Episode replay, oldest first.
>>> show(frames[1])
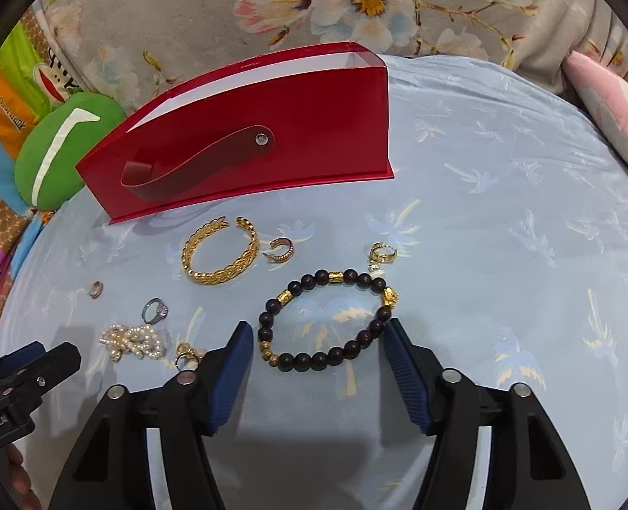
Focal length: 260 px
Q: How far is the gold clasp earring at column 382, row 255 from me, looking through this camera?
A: 14.9 cm
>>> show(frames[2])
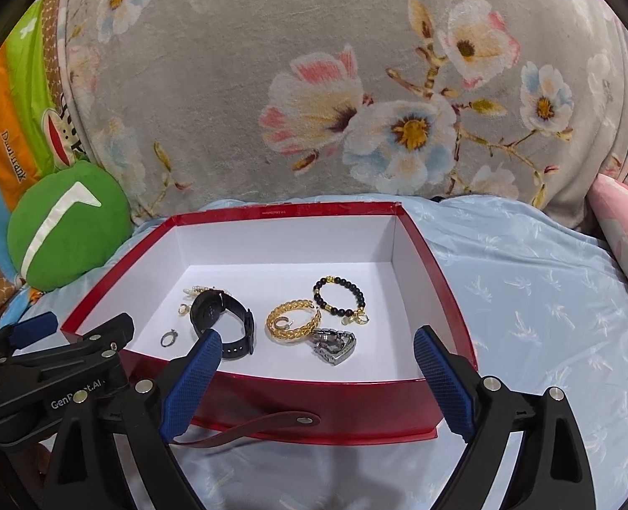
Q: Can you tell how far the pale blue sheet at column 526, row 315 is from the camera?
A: 23.6 cm
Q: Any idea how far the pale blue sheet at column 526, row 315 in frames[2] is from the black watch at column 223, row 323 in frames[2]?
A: 36.8 cm
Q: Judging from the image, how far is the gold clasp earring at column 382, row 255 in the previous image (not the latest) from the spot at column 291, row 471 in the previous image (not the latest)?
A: 12.6 cm
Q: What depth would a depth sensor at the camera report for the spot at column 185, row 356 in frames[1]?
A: 12.9 cm
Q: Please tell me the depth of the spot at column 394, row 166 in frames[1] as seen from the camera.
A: 20.8 cm
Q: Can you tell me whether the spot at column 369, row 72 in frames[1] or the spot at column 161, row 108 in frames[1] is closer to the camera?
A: The spot at column 369, row 72 in frames[1]
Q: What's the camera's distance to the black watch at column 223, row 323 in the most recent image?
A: 27.1 cm
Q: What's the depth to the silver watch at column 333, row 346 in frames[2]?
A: 22.9 cm
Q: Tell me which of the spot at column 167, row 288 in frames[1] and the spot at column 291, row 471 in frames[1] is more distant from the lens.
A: The spot at column 167, row 288 in frames[1]
